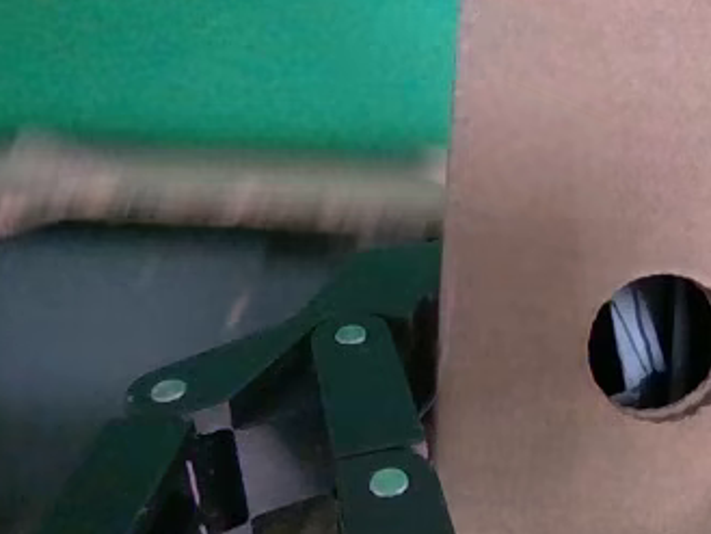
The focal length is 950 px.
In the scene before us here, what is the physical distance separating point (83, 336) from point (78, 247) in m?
0.055

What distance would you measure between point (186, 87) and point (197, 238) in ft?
0.344

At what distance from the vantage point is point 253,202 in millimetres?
412

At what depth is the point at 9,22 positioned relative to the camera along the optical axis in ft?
1.789

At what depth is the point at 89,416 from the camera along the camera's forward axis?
0.636m

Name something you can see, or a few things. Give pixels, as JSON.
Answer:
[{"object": "box", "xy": [647, 206]}]

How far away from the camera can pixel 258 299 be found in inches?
24.86

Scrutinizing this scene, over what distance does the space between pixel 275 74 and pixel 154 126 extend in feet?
0.237

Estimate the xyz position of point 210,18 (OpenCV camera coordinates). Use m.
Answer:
(-0.079, -0.140, 0.551)

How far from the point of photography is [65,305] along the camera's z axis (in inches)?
24.34

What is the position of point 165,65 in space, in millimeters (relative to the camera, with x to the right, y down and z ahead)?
(-103, -113, 554)

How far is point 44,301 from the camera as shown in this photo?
0.616m

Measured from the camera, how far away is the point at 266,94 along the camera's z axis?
0.560 m

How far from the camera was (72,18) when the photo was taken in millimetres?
547

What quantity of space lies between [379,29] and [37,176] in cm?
25.2
